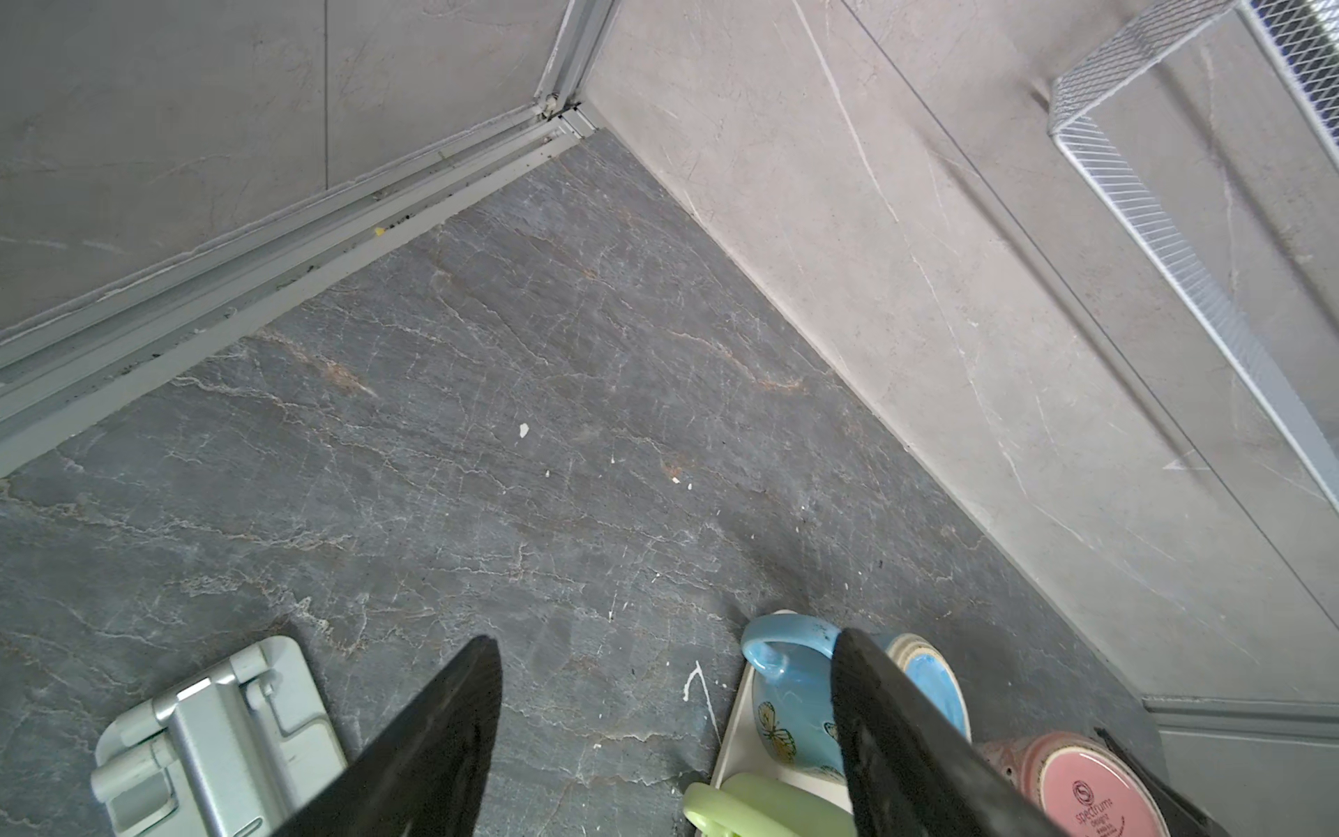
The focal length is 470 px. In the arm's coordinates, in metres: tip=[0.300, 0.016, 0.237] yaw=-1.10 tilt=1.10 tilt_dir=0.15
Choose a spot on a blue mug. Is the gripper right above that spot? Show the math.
Blue mug: at (788, 643)
Going straight down, the gripper lands at: (448, 688)
Offset right in the picture ≈ 0.187 m
Offset up in the picture ≈ 0.023 m
Picture right, in the arm's axes = (cos(yaw), sin(yaw)) = (cos(-1.10), sin(-1.10)) = (0.454, -0.891)
Picture up, in the arm's axes = (-sin(yaw), cos(yaw)) = (0.891, 0.454)
Move = offset right × picture right + offset up × picture up = 0.187 × (0.454, -0.891) + 0.023 × (0.891, 0.454) = (0.105, -0.156) m
Target = tip + move = (0.300, 0.016) + (0.105, -0.156) = (0.405, -0.140) m
Distance to move = √(0.105² + (-0.156)²) = 0.188 m
Lined up (within 0.02 m)? 0.188 ≥ 0.02, so no
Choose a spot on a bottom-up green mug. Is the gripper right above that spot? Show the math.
Bottom-up green mug: at (797, 809)
Going straight down, the gripper lands at: (448, 688)
Offset right in the picture ≈ 0.189 m
Offset up in the picture ≈ -0.057 m
Picture right, in the arm's axes = (cos(yaw), sin(yaw)) = (cos(-1.10), sin(-1.10)) = (0.454, -0.891)
Picture up, in the arm's axes = (-sin(yaw), cos(yaw)) = (0.891, 0.454)
Move = offset right × picture right + offset up × picture up = 0.189 × (0.454, -0.891) + (-0.057) × (0.891, 0.454) = (0.035, -0.194) m
Target = tip + move = (0.300, 0.016) + (0.035, -0.194) = (0.335, -0.178) m
Distance to move = √(0.035² + (-0.194)²) = 0.197 m
Lined up (within 0.02 m)? 0.197 ≥ 0.02, so no
